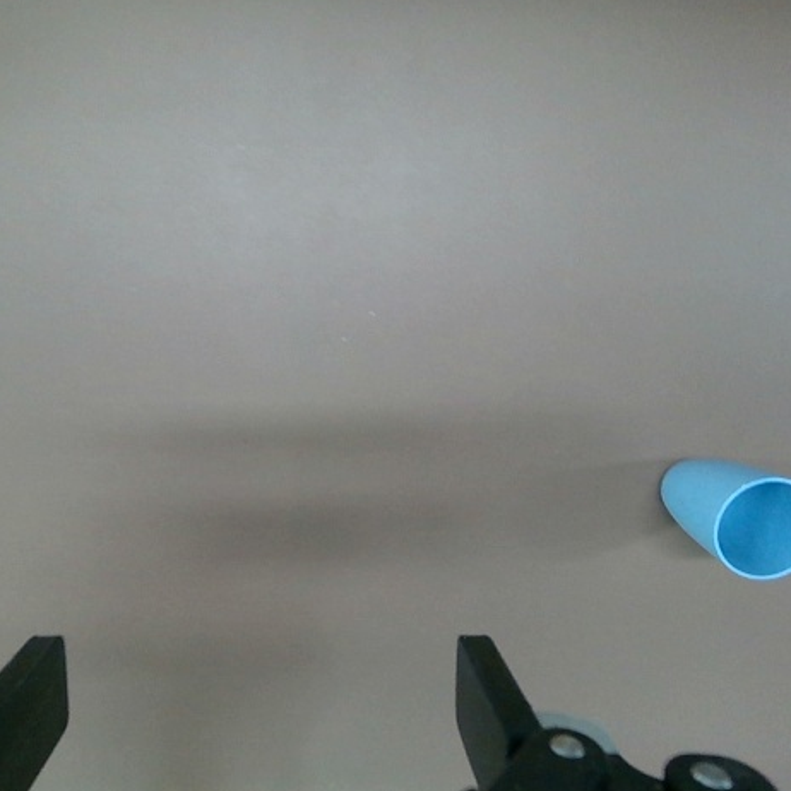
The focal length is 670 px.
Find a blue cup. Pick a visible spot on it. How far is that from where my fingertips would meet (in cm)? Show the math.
Where the fingertips would meet: pixel (263, 650), depth ≈ 16.4 cm
Blue cup: pixel (750, 516), depth ≈ 54.4 cm
Ahead = object depth - fingertip depth = 54.4 - 16.4 = 38.0 cm
Right of the fingertips ≈ 37.9 cm
Down from the fingertips ≈ 3.4 cm
Total distance = √(ahead² + right² + down²) = √(38.0² + 37.9² + 3.4²) = 53.8 cm
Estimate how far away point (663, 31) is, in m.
0.52
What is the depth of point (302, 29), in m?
0.52
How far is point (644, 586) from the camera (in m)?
0.60
